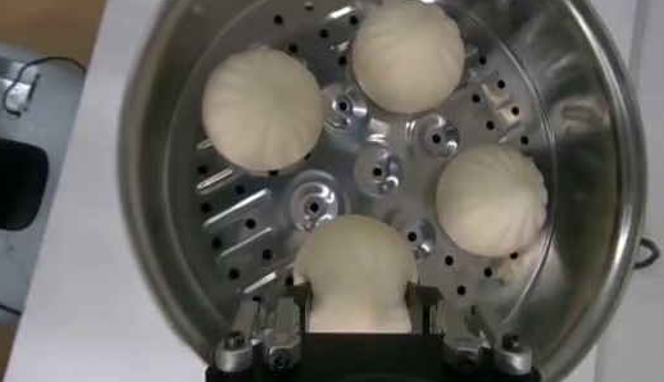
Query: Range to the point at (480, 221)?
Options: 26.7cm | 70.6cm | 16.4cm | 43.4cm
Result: 26.7cm
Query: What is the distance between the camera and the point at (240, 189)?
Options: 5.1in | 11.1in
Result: 11.1in
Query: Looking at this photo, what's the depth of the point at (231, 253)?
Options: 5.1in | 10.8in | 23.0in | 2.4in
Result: 10.8in
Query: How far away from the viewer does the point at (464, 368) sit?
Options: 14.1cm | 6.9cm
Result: 14.1cm
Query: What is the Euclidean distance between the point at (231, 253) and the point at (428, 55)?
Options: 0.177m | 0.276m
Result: 0.177m
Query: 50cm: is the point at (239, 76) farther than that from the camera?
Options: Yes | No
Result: No
